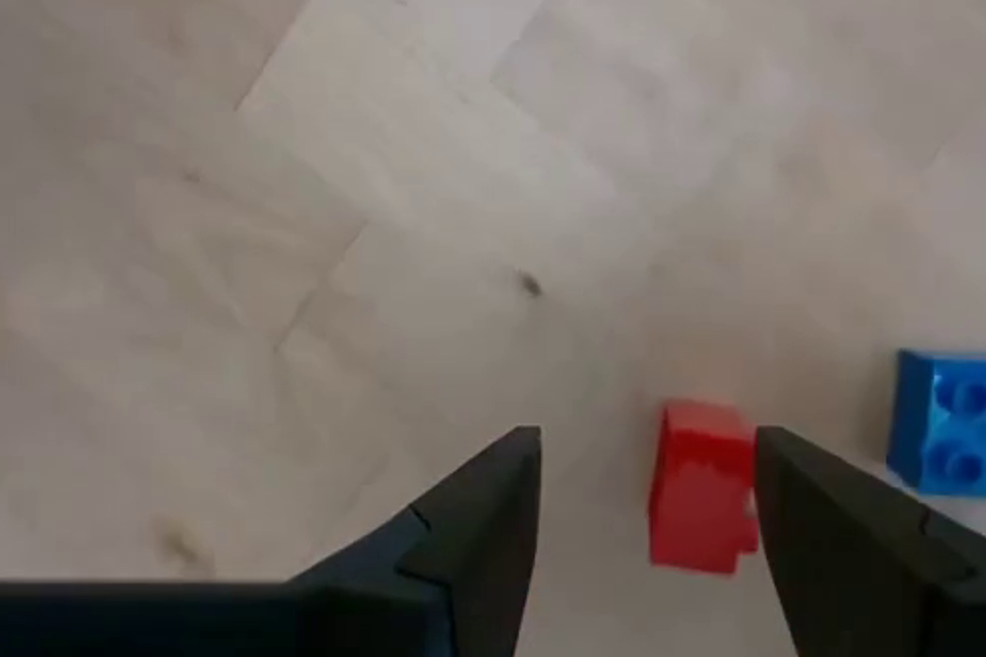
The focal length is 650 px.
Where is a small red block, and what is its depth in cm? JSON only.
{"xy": [703, 510], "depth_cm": 14.8}
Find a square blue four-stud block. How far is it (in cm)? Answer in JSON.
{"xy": [983, 424], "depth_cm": 14.1}
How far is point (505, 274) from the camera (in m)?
0.17
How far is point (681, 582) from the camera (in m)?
0.17
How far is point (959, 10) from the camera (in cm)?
15.0
